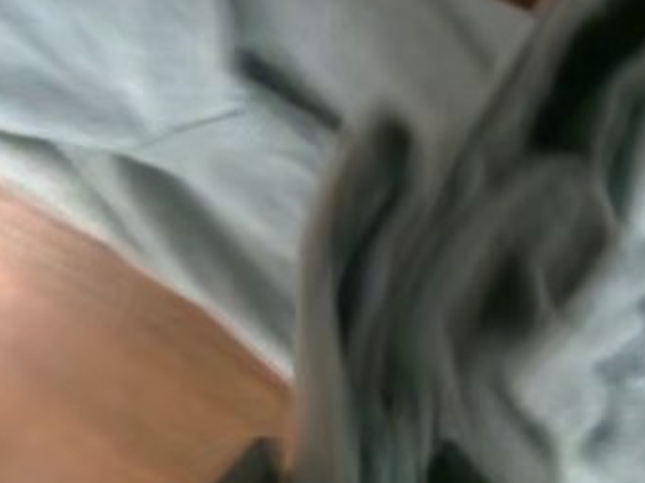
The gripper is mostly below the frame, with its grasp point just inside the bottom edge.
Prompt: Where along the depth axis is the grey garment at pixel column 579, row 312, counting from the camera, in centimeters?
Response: 16.4 cm

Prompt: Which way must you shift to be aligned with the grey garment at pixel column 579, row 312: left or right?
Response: right

